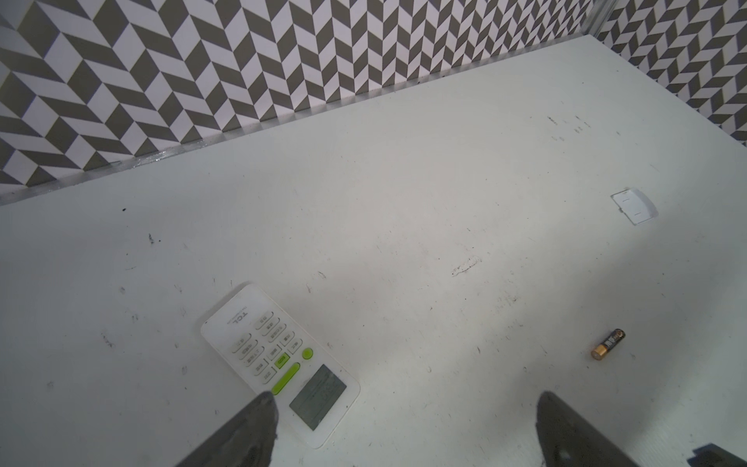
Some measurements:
Which way would a fan aimed from the white remote control at the battery located at (600, 352) push the air, left or right as seen by the camera?
Answer: right
If this photo were flipped vertically, top to bottom, would the white remote control be on the left or right side of the battery located at (600, 352)?
Answer: left
